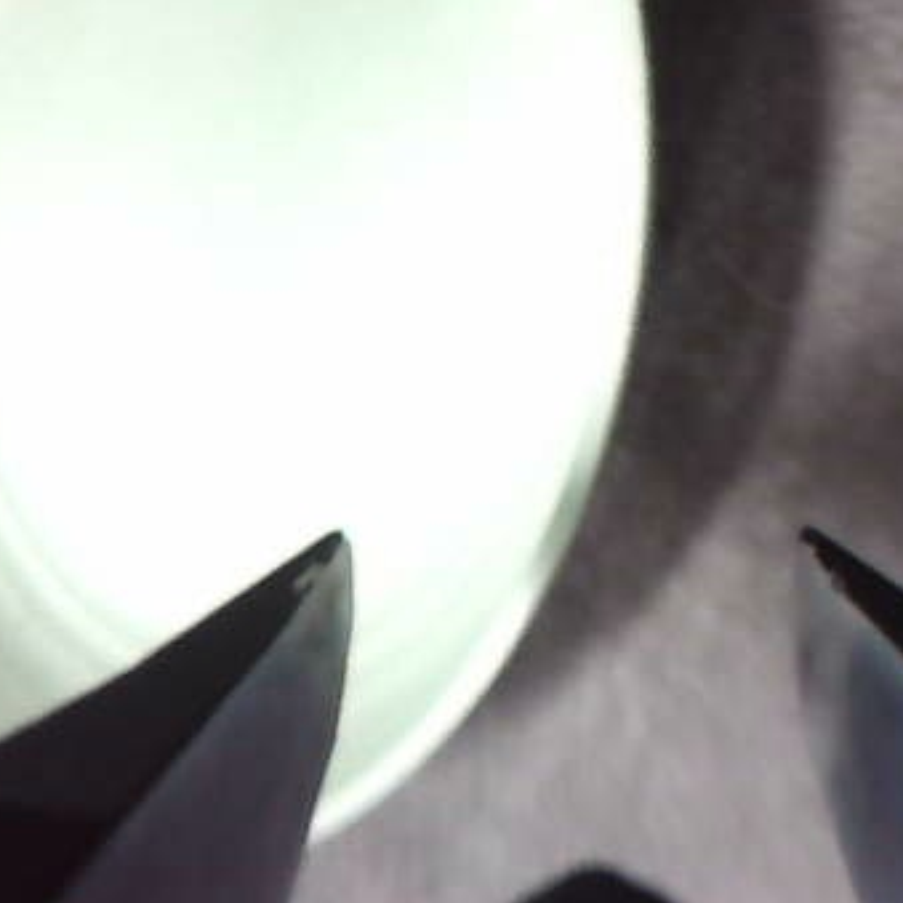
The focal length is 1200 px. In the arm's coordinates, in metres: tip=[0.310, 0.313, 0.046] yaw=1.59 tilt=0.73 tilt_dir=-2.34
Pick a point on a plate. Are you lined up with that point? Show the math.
Plate: pixel (214, 185)
Where the gripper would land if it went straight down: (706, 547)
Offset right in the image ≈ -0.094 m
Offset up in the image ≈ 0.060 m
Image right, in the arm's axes = (cos(yaw), sin(yaw)) = (cos(1.59), sin(1.59)) = (-0.019, 1.000)
Image up, in the arm's axes = (-sin(yaw), cos(yaw)) = (-1.000, -0.019)
Move = offset right × image right + offset up × image up = -0.094 × (-0.019, 1.000) + 0.060 × (-1.000, -0.019) = (-0.058, -0.095) m
Target = tip + move = (0.310, 0.313) + (-0.058, -0.095) = (0.252, 0.218) m
Distance to move = √((-0.058)² + (-0.095)²) = 0.111 m
Lined up (within 0.02 m)? 0.111 ≥ 0.02, so no
